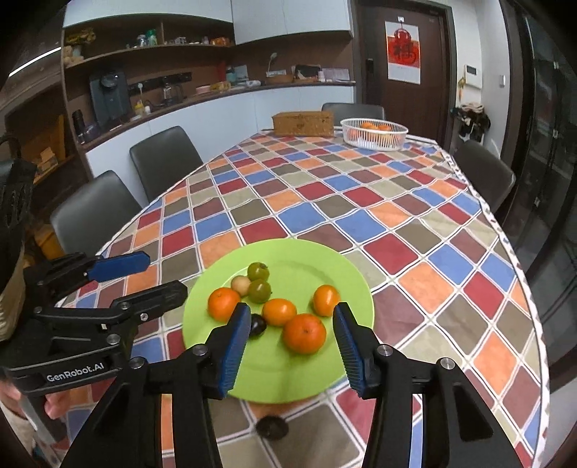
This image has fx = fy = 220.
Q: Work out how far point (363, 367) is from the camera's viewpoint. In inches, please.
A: approximately 2.9 in
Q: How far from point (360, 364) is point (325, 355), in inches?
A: approximately 5.5 in
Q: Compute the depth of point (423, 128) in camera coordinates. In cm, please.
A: approximately 174.6 cm
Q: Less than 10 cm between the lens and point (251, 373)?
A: nope
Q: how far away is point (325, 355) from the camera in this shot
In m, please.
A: approximately 0.199 m
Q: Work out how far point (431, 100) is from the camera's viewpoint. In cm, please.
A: approximately 151.2 cm
